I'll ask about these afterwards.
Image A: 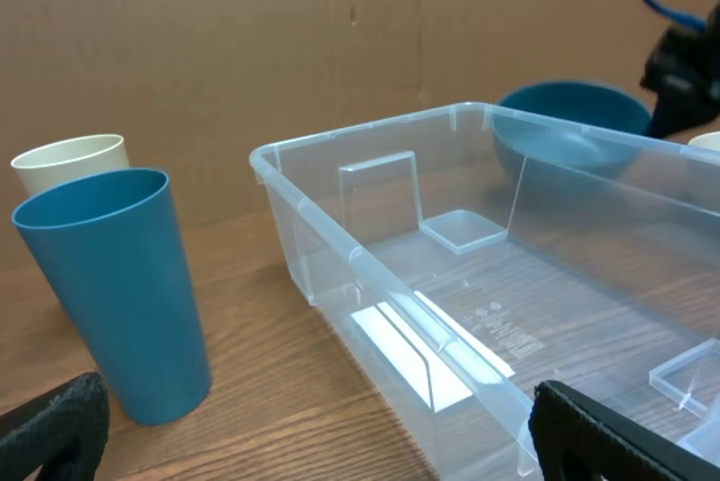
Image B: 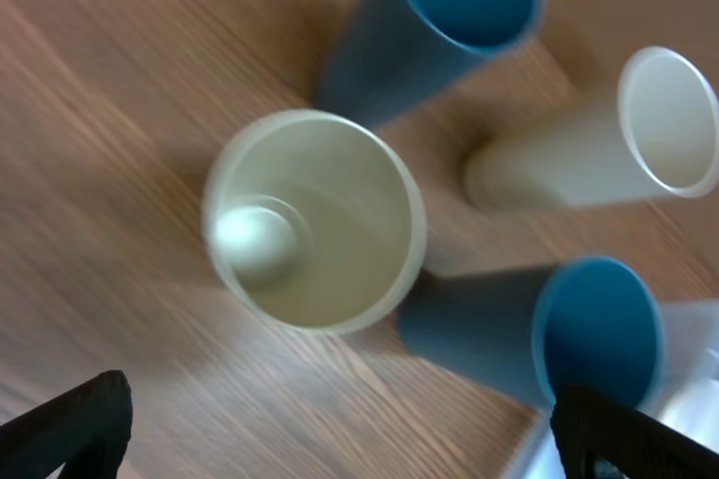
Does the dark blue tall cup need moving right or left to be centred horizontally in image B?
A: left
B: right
A
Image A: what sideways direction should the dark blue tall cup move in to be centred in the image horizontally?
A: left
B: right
B
